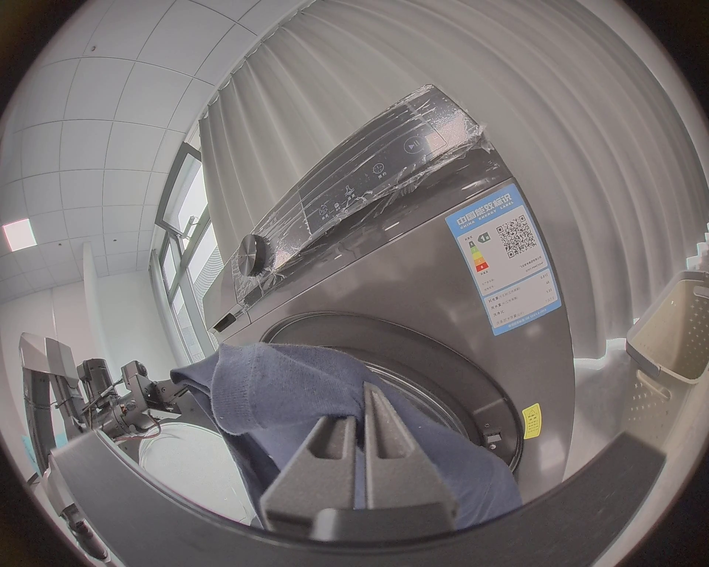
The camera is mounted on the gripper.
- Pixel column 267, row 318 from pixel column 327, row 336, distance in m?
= 0.104
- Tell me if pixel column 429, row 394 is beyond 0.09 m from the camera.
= yes
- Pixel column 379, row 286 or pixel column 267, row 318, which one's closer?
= pixel column 379, row 286
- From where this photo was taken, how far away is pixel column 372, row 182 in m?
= 0.159
